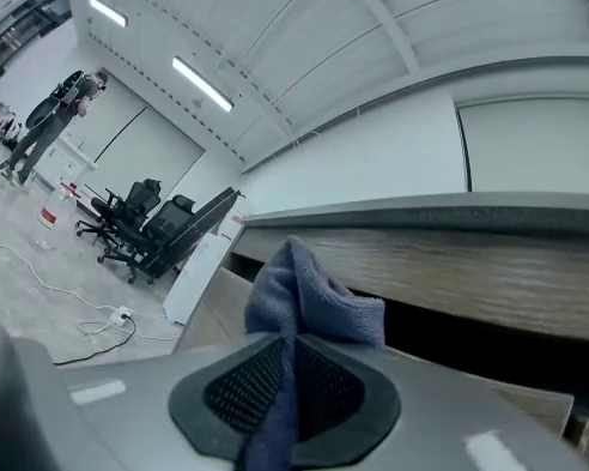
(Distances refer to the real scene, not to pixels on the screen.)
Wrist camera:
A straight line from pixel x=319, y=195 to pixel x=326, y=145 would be 83 cm long.
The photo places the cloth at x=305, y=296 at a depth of 10 cm.
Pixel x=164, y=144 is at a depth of 290 cm.
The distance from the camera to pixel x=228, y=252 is 29 cm.
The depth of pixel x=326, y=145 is 178 cm.
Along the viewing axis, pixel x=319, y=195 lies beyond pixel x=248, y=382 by 122 cm.
